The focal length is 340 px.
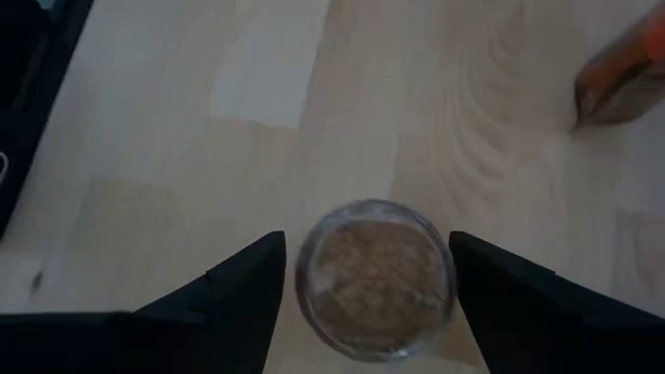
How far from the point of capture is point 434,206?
133mm

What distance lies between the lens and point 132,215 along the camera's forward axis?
0.473ft

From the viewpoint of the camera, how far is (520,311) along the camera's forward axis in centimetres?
7.1

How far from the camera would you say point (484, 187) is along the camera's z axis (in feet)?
0.435

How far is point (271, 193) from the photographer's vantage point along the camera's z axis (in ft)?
0.460

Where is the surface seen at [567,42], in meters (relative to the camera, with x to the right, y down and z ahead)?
(0.099, -0.062, 0.142)

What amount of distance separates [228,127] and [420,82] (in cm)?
8.6

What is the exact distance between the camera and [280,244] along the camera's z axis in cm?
9.7

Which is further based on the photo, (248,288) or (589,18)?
(589,18)

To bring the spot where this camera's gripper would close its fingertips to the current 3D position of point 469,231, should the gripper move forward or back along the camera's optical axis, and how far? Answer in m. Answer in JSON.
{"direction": "forward", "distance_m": 0.021}

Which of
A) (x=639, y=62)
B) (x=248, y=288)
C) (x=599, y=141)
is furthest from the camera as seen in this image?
(x=599, y=141)

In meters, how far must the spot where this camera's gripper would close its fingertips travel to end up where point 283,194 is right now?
0.047

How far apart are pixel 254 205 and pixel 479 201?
91 mm

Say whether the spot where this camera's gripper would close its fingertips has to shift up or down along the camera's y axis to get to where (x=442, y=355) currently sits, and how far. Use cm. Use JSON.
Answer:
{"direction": "down", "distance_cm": 4.2}

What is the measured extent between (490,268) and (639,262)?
0.277 feet

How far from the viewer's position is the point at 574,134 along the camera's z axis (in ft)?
0.438

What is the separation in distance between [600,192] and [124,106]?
0.677 ft

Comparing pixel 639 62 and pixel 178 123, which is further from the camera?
pixel 178 123

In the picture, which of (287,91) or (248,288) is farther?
(287,91)

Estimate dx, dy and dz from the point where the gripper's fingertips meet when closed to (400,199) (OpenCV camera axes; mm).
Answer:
(16, -14, 25)

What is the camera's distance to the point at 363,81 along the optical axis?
147mm

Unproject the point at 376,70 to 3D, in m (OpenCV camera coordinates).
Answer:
(0.018, -0.052, 0.147)

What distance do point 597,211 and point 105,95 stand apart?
218 millimetres

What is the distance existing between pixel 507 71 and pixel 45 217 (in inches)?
8.32

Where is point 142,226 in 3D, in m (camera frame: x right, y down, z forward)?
(-0.082, 0.016, 0.143)

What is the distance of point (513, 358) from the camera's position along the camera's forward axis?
7.3 cm

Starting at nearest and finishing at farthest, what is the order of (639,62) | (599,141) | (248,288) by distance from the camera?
1. (248,288)
2. (639,62)
3. (599,141)
